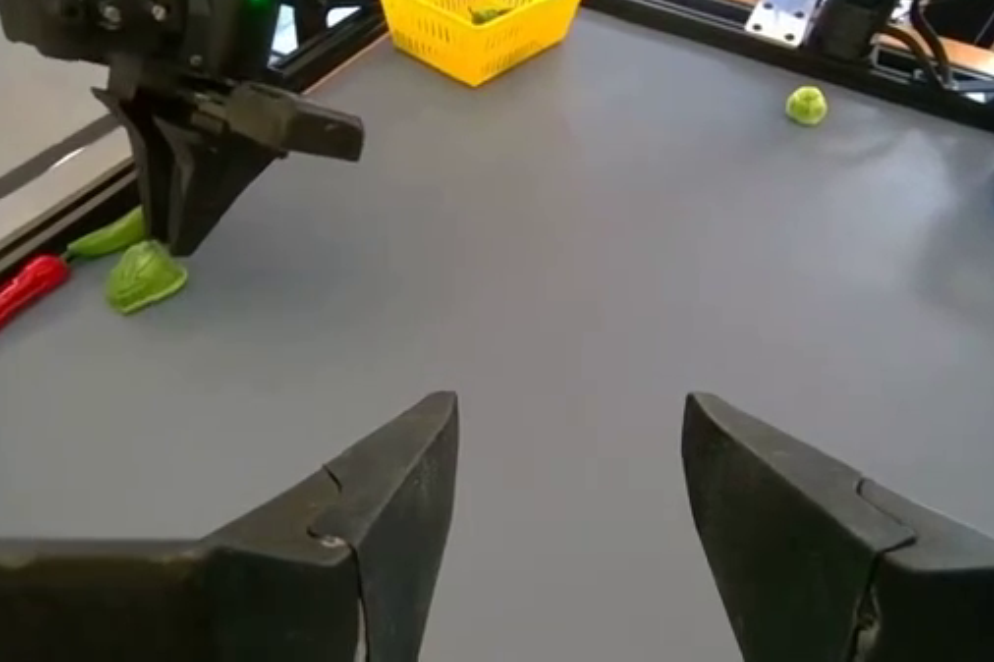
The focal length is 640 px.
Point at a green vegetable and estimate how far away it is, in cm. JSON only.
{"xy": [146, 277], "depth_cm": 32.4}
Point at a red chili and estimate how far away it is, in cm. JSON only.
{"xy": [42, 275], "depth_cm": 32.0}
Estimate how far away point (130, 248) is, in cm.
33.9
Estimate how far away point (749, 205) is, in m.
0.43
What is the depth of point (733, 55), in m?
0.57
